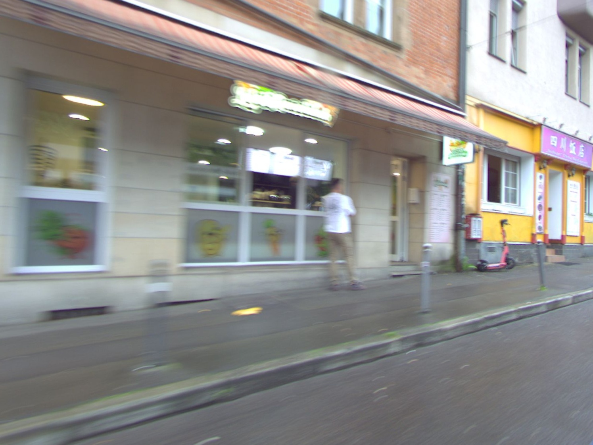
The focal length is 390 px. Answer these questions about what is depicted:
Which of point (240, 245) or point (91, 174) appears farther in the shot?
point (240, 245)

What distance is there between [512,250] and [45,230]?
10.2 m

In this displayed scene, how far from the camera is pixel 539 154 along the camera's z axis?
10.8 meters

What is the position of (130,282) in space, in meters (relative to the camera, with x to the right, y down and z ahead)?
(-2.12, 0.74, 5.15)

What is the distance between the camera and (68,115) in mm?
7434

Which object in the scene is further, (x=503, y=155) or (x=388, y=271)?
(x=503, y=155)

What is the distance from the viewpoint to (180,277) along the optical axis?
18.1 feet

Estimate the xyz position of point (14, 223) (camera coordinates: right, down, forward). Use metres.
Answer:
(-3.23, 0.01, 4.65)

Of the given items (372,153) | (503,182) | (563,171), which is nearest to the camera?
(372,153)

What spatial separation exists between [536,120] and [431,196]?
5093 mm

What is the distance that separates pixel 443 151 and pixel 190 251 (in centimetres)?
592

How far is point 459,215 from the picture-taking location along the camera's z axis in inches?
351

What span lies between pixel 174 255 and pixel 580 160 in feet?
41.4

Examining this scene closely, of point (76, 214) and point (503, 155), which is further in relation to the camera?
point (503, 155)

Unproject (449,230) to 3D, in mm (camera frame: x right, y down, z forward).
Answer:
(3507, 169, 8869)

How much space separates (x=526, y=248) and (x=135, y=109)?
33.7 ft

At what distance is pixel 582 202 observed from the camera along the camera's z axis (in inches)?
495

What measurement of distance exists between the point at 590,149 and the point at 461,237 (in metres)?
7.11

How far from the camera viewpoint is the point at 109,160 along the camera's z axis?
5.27 meters

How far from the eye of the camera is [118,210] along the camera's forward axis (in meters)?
5.13

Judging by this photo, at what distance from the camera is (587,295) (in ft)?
22.9

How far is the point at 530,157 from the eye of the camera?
11.0m

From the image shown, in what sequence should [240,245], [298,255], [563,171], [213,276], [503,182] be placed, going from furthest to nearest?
[563,171] > [503,182] > [298,255] > [240,245] > [213,276]
